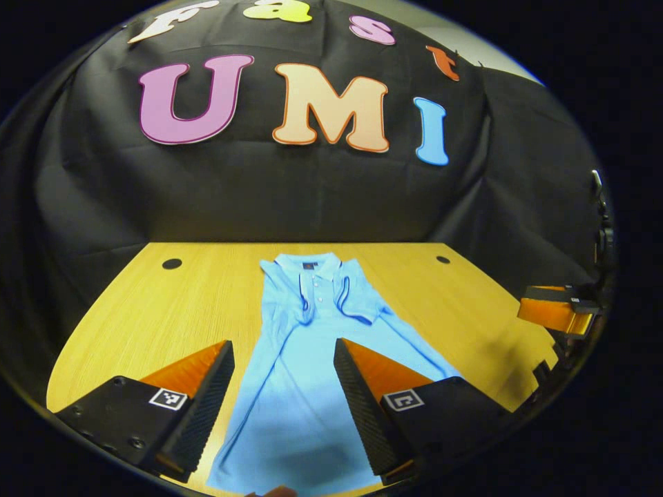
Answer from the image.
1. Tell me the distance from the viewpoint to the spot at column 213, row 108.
It's about 0.364 m away.
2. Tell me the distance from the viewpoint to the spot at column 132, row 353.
It's about 0.199 m away.
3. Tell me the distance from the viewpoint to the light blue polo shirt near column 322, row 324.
It's about 0.359 m away.
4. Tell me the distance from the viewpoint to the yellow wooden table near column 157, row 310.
It's about 0.301 m away.
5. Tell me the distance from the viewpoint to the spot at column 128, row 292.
It's about 0.315 m away.
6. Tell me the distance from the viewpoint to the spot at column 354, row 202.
It's about 0.638 m away.
